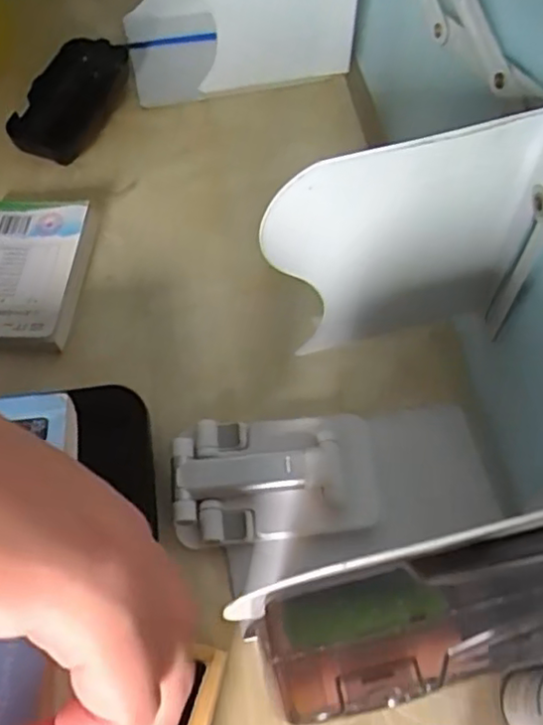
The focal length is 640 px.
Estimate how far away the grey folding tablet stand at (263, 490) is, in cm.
34.3
